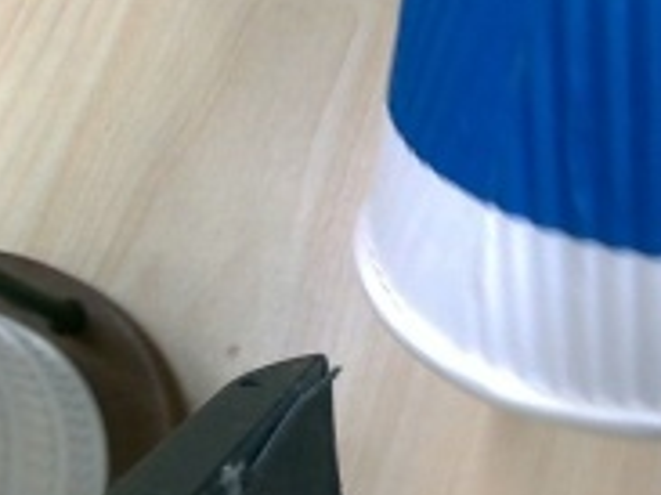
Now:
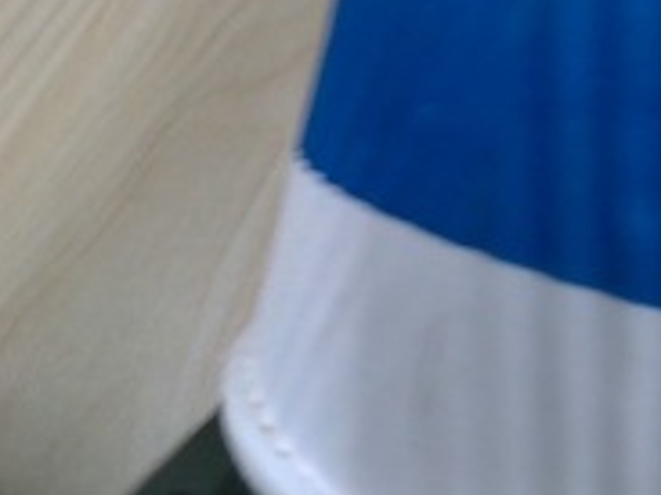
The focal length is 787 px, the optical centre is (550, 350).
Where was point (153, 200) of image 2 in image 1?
[250, 82]
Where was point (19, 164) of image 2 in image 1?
[132, 55]
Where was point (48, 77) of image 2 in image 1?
out of view
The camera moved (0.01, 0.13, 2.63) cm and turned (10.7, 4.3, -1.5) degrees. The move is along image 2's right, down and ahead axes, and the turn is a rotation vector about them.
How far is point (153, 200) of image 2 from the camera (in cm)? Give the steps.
In image 1: (250, 82)
Lens distortion: small
Corrected for the turn = (250, 82) rotated by (-10.7, -4.3, 1.5) degrees = (201, 224)
Disparity in x = 201 - 153 = 48 px
Pixels from centre = 201 - 550 = -349 px
Depth = (focal length · move right - pixels from centre · move ahead) / disparity = (787 · 0.01 - (-349) · 2.63) / 48 = (7.87 - (-917.87)) / 48 = 925.74 / 48 = 19.3 cm
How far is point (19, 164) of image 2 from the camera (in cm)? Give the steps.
In image 1: (132, 55)
Lens distortion: small
Corrected for the turn = (132, 55) rotated by (-10.7, -4.3, 1.5) degrees = (84, 193)
Disparity in x = 84 - 19 = 65 px
Pixels from centre = 84 - 550 = -466 px
Depth = (focal length · move right - pixels from centre · move ahead) / disparity = (787 · 0.01 - (-466) · 2.63) / 65 = (7.87 - (-1225.58)) / 65 = 1233.45 / 65 = 19.0 cm
